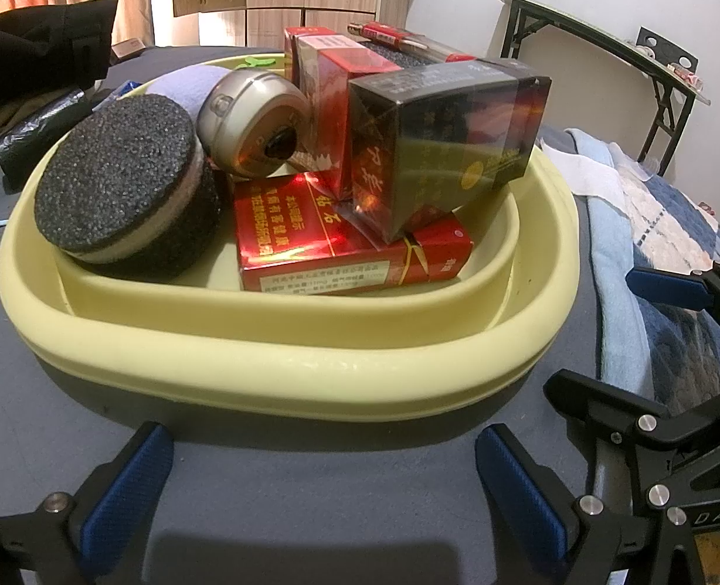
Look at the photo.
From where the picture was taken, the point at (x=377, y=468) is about 4 inches away.
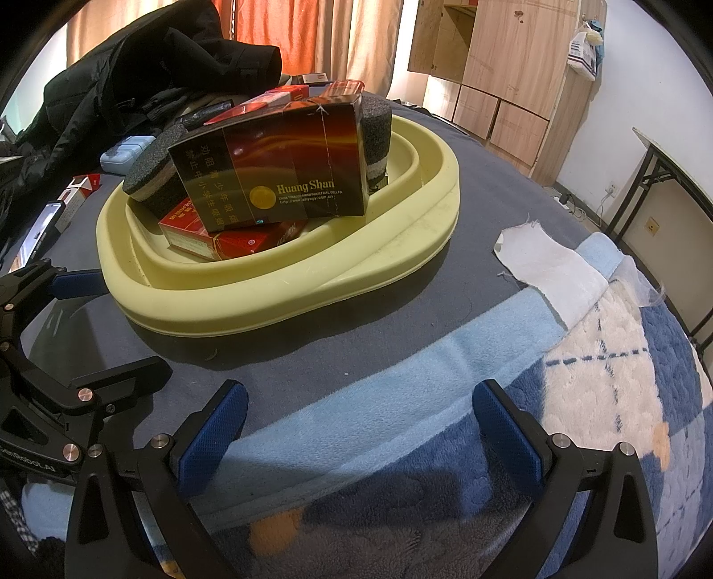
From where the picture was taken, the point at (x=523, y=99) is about 41 inches away.
